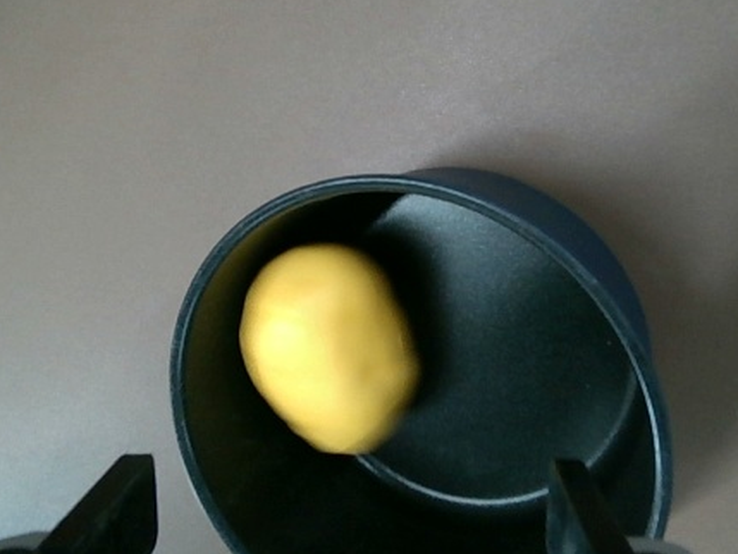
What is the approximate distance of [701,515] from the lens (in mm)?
266

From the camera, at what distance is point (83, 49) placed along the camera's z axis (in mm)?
337

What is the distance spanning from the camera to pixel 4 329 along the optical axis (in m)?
0.407

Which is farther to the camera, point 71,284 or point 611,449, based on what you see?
point 71,284

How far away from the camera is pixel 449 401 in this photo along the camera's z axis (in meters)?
0.290

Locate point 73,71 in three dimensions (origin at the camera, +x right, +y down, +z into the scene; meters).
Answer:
(-0.153, -0.106, 0.343)

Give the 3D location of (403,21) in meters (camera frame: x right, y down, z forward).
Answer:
(0.014, -0.106, 0.269)

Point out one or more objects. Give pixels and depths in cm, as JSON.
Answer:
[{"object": "potato", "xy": [329, 344], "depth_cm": 24.3}, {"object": "pot", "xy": [535, 331], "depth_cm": 26.6}]

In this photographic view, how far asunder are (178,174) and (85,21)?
0.092 metres

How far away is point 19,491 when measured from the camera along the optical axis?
1.426 ft

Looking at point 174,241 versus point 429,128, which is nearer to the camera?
point 429,128

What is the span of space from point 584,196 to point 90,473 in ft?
1.064

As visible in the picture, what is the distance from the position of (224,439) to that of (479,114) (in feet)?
0.539

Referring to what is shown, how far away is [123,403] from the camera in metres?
0.381

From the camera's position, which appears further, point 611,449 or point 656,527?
point 611,449

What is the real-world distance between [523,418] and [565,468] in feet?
0.460

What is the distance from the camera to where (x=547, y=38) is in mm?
248

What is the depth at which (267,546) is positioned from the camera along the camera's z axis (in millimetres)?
265
